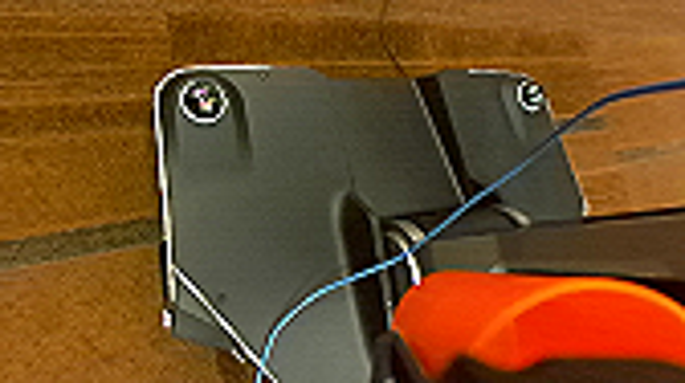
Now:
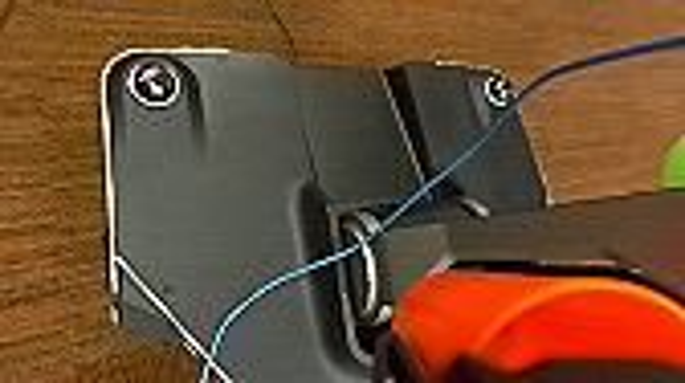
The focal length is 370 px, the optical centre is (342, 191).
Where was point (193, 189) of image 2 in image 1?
[241, 201]
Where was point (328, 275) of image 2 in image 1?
[373, 282]
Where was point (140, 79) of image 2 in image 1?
[189, 96]
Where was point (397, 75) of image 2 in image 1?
[430, 83]
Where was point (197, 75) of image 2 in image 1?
[242, 91]
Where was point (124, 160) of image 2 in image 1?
[178, 176]
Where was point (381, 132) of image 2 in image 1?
[415, 140]
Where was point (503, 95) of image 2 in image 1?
[536, 100]
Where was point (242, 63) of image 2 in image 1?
[282, 78]
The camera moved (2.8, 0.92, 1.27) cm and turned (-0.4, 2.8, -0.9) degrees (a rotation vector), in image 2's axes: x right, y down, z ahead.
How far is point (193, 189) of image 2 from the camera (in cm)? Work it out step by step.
In image 1: (241, 201)
Lens distortion: small
Corrected for the turn = (241, 201) rotated by (0.4, -2.8, 0.9) degrees = (221, 197)
Shift in x = 221 - 193 = 28 px
Pixels from centre = 221 - 342 = -121 px
Depth = (focal length * move right - pixels from centre * move ahead) / shift = (370 * 2.8 - (-121) * 1.27) / 28 = (1036 - (-153.67)) / 28 = 1189.67 / 28 = 42.5 cm
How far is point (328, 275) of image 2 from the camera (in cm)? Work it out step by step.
In image 1: (373, 282)
Lens distortion: small
Corrected for the turn = (373, 282) rotated by (0.4, -2.8, 0.9) degrees = (353, 279)
Shift in x = 353 - 328 = 25 px
Pixels from centre = 353 - 342 = 11 px
Depth = (focal length * move right - pixels from centre * move ahead) / shift = (370 * 2.8 - 11 * 1.27) / 25 = (1036 - 13.97) / 25 = 1022.03 / 25 = 40.9 cm
